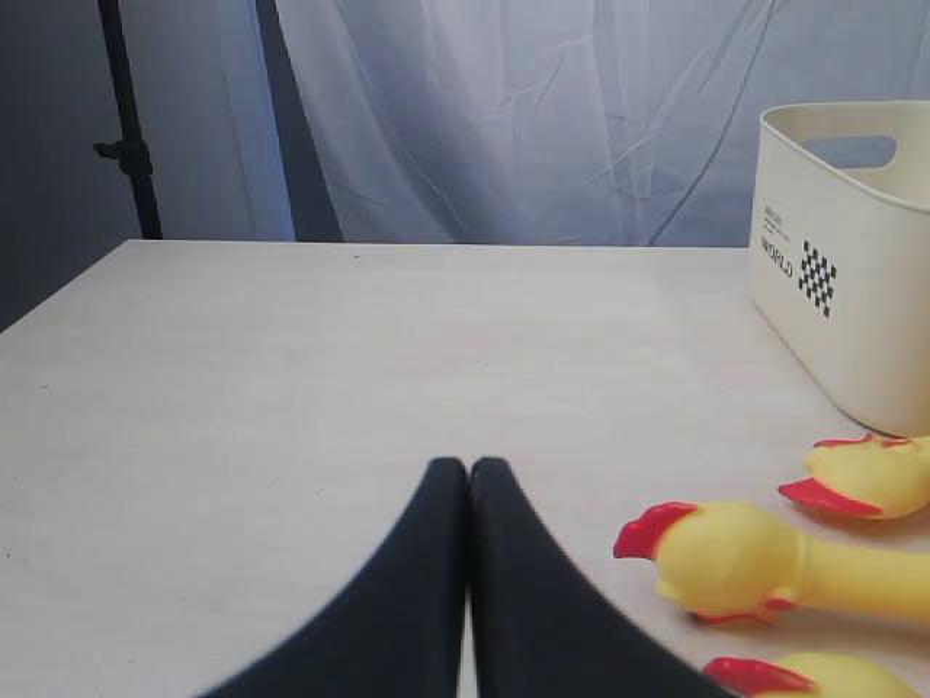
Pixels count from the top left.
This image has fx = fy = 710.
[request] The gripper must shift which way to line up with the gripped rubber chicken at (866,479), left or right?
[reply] Right, I think.
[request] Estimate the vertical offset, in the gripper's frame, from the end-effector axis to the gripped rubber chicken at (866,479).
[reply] It's 12.4 cm down in the gripper's frame.
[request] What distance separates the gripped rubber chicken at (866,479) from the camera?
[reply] It's about 34.9 cm away.
